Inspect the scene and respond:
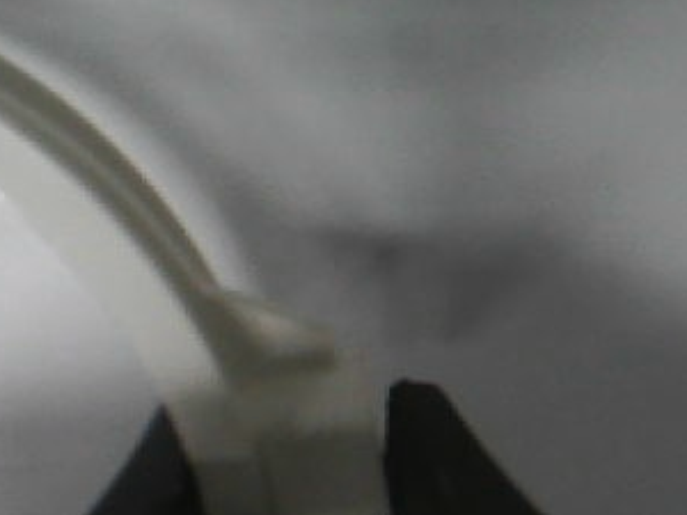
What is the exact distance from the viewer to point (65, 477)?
144 millimetres

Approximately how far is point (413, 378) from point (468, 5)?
0.047 m

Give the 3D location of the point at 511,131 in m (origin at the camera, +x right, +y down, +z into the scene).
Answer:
(0.020, -0.015, 0.136)

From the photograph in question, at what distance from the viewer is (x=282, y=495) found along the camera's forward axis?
97 millimetres

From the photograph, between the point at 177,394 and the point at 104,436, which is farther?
the point at 104,436

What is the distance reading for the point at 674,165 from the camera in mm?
139

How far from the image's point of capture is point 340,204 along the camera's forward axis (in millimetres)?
137

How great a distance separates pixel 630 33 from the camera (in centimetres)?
13.4

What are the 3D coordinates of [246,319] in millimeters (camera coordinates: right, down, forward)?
(-9, 6, 106)

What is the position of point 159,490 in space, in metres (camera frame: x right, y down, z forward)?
(-0.015, 0.019, 0.093)

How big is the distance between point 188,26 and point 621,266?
61 millimetres

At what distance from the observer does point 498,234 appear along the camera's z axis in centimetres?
14.0

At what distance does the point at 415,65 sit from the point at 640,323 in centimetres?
4.4

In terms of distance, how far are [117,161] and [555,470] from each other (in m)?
0.073

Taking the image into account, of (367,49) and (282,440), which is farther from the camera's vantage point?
(367,49)

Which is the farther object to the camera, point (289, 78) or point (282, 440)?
point (289, 78)

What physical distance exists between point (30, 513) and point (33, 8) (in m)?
0.064

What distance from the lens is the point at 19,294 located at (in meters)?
0.137

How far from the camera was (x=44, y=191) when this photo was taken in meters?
0.097

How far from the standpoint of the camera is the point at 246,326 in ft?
0.347

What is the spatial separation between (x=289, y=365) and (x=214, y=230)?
0.034m
